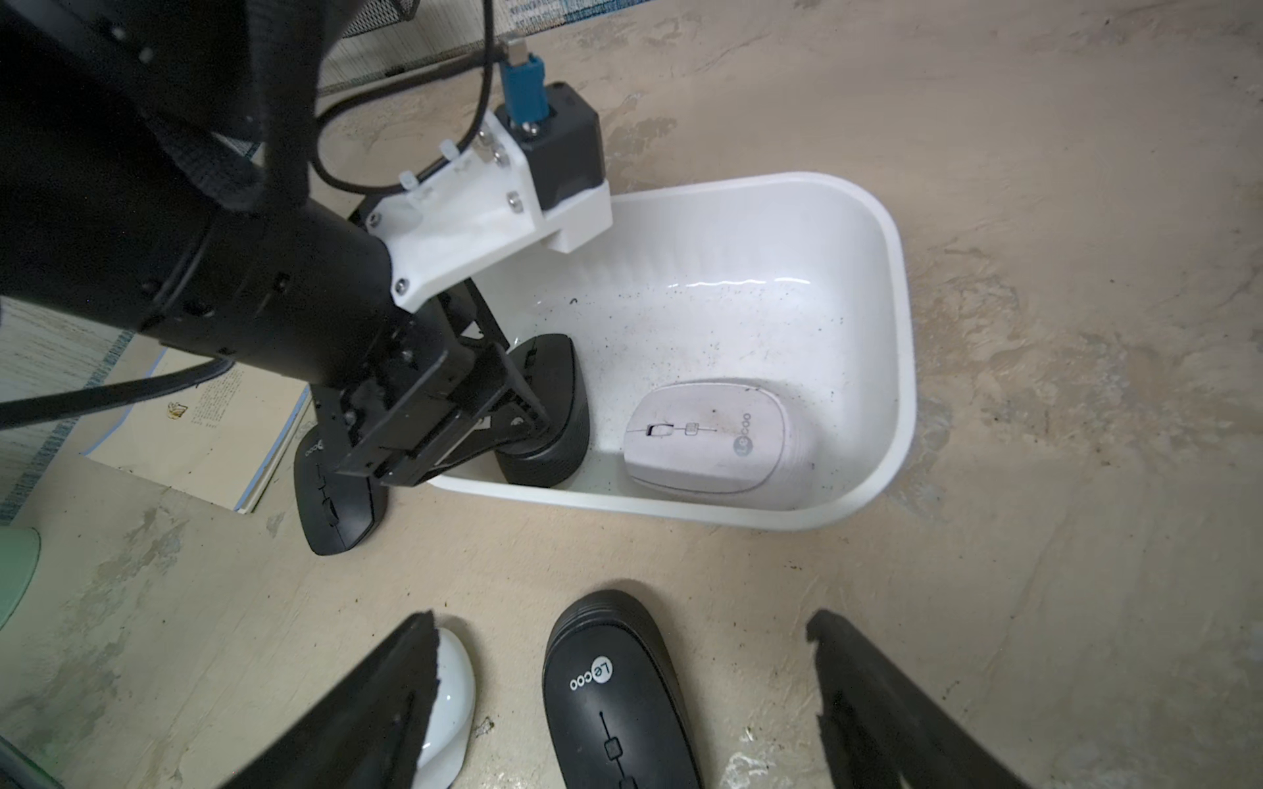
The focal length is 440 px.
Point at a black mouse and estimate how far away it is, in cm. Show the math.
Pixel: (612, 686)
Opposite edges: (546, 715), (678, 682)
Size in pixels = sqrt((678 - 546)^2 + (715 - 682)^2) = 136 px
True size ≈ 6.0 cm
Depth = focal length * true size / size in pixels = 440 * 6.0 / 136 = 19.4 cm
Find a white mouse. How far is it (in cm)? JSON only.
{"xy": [441, 760], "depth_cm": 22.0}
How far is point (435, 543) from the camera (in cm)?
28.4
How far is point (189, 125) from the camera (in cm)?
11.3
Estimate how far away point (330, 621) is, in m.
0.285
